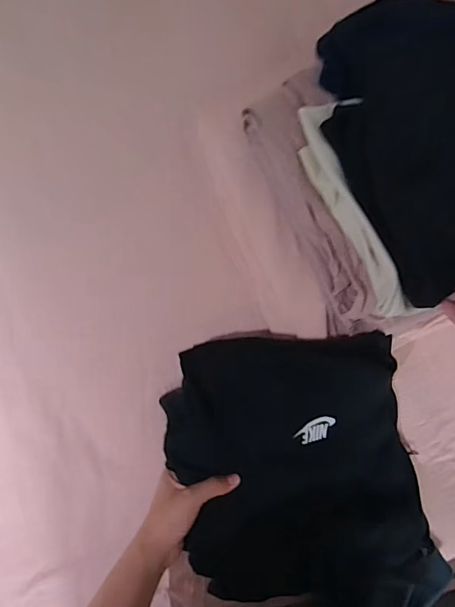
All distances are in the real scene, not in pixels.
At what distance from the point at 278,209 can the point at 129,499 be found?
1.321 feet

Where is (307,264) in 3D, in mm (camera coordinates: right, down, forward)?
(89, -42, 487)

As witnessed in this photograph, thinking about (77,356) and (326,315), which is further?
(77,356)

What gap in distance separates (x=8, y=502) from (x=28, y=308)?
0.845 ft

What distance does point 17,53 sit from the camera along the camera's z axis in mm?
551

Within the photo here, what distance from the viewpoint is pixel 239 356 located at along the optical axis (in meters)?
0.500

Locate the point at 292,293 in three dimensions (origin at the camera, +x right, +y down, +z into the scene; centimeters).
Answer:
(7.5, -1.0, 50.0)

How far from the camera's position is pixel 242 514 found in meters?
0.488

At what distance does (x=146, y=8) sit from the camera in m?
0.551

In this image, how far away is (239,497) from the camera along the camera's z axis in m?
0.489

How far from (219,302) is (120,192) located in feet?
0.605

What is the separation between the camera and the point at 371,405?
0.506 metres

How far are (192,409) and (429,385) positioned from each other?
0.317 meters

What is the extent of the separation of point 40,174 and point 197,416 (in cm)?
35.1

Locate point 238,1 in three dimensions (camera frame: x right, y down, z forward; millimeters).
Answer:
(15, -372, 569)

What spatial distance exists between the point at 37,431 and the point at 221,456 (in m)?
0.255

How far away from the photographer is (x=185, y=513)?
0.449 metres

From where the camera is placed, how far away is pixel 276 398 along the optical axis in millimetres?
508

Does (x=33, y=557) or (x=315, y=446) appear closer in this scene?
(x=315, y=446)

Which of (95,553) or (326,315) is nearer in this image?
(326,315)

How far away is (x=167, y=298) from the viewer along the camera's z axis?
1.852 ft
